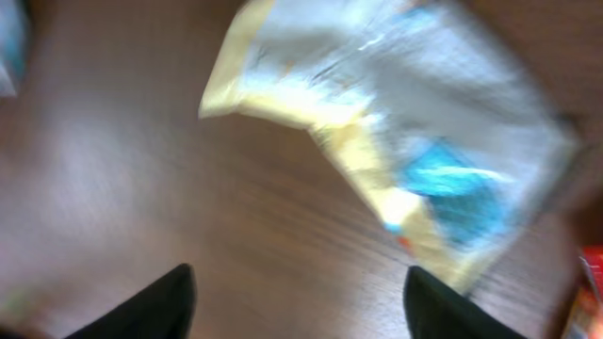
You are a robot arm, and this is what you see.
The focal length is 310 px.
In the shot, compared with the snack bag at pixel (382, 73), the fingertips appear lower.
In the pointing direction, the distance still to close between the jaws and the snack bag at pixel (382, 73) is 141 millimeters.
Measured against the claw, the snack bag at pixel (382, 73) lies right.
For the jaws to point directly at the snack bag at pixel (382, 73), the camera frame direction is up.
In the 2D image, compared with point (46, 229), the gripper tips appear lower.
